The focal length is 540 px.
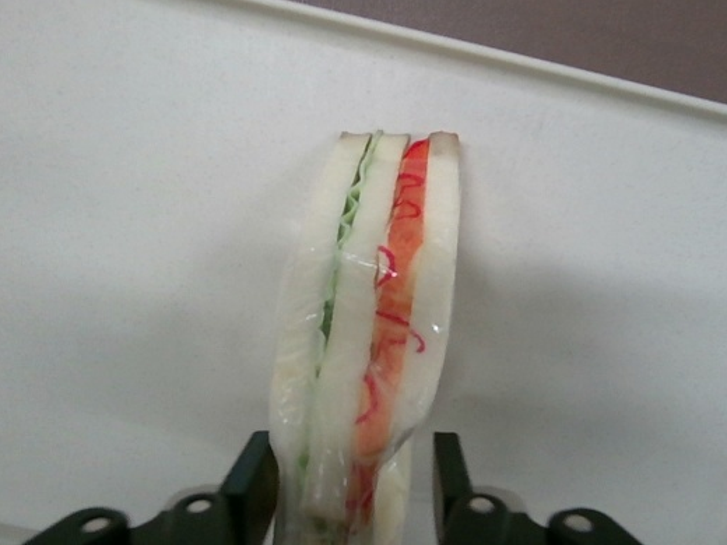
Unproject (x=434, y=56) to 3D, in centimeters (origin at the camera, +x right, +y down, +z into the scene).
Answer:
(2.7, -8.1, 20.2)

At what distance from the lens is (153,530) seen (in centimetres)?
11.6

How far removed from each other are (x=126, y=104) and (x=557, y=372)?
8.01 inches

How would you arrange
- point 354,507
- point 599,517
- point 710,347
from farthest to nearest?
point 710,347 > point 354,507 > point 599,517

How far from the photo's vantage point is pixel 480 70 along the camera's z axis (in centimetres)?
20.2

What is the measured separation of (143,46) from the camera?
21.2cm

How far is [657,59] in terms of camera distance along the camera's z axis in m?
0.195

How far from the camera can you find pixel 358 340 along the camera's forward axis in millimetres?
146

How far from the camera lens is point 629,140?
0.201 meters

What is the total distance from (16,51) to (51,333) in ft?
0.372

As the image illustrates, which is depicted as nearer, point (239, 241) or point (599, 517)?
point (599, 517)

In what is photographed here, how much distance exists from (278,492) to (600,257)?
0.491 feet

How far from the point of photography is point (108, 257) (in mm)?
231

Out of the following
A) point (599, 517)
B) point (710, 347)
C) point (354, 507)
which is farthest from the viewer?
point (710, 347)

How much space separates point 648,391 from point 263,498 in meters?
0.166

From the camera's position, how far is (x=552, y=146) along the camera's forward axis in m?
0.204

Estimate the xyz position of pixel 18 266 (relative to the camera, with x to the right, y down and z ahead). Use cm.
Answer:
(-14.4, -0.2, 23.5)

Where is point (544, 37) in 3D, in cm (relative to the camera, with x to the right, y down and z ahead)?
(6.7, -8.7, 19.8)

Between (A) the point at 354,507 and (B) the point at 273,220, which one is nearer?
(A) the point at 354,507

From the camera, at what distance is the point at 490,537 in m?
0.102

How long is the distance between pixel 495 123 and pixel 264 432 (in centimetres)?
13.8

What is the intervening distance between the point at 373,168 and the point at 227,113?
6.9 centimetres

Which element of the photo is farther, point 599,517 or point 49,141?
point 49,141
